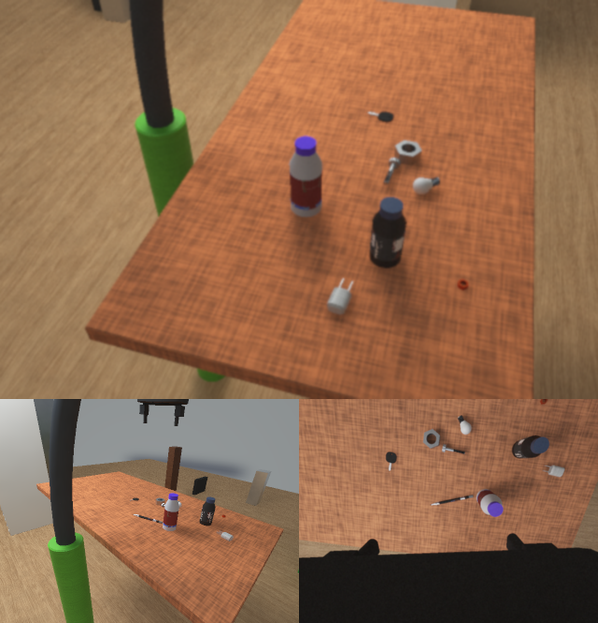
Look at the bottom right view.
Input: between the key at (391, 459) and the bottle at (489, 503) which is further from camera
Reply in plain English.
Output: Farther: the key
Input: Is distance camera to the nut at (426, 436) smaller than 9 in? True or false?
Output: false
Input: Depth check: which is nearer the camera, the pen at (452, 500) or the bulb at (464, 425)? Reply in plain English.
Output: The bulb, by the look of it.
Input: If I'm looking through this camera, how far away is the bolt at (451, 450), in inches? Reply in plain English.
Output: Looks like 15.8 in.
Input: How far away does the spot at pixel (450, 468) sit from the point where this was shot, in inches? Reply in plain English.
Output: About 16.8 in from the camera.
